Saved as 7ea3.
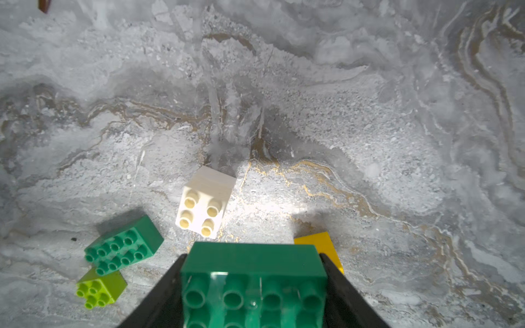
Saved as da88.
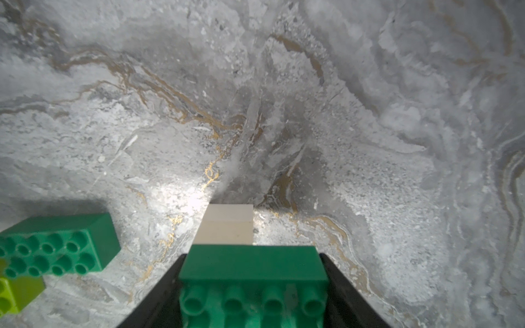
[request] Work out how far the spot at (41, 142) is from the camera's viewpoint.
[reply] approximately 0.117 meters
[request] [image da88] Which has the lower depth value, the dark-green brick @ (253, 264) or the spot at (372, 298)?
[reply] the dark-green brick @ (253, 264)
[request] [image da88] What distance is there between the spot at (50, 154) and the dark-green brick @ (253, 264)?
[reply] approximately 0.145 meters
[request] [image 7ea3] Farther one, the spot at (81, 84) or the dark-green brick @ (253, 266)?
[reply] the spot at (81, 84)
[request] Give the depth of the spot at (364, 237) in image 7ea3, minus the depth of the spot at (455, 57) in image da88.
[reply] 0.065 meters
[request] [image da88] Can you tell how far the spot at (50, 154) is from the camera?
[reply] approximately 0.119 meters
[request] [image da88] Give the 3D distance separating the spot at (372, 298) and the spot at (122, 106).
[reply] approximately 0.227 meters
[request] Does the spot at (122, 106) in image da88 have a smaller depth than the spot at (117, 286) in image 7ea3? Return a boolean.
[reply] true
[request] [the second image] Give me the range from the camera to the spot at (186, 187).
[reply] approximately 0.125 meters
